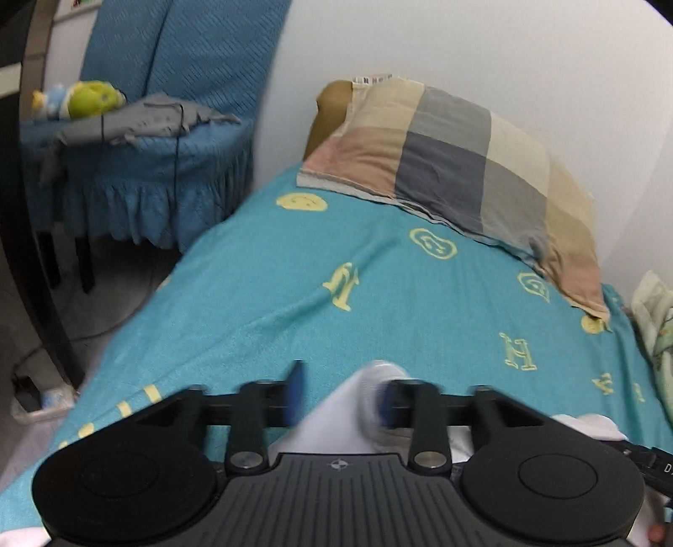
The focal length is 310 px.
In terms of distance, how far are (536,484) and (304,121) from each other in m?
0.851

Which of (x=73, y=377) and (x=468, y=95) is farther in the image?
(x=468, y=95)

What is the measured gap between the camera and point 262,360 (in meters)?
0.198

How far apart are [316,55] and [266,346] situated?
2.481 feet

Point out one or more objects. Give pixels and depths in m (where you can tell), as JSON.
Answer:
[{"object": "patchwork pillow", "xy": [454, 168], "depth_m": 0.479}, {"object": "white garment", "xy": [337, 417]}, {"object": "blue chair", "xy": [147, 143]}, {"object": "teal bedsheet", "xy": [379, 295]}, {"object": "plush toy", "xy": [84, 99]}]

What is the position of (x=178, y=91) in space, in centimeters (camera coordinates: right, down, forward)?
(-40.1, -51.1, 61.8)

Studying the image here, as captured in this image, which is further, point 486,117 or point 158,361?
point 486,117

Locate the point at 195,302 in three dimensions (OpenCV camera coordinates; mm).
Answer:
(-102, 5, 216)

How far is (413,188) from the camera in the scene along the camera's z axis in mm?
466

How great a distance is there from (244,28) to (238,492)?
2.893 ft

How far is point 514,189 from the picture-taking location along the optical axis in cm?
49.2

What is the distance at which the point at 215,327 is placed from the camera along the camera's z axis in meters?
0.202

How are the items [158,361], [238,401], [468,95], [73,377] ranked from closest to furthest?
[238,401], [158,361], [73,377], [468,95]

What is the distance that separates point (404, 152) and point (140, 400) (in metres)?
0.482

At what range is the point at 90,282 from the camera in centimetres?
65.2

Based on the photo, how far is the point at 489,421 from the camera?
2.91 inches

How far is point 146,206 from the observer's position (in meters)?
0.522

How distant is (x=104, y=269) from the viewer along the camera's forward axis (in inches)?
29.14
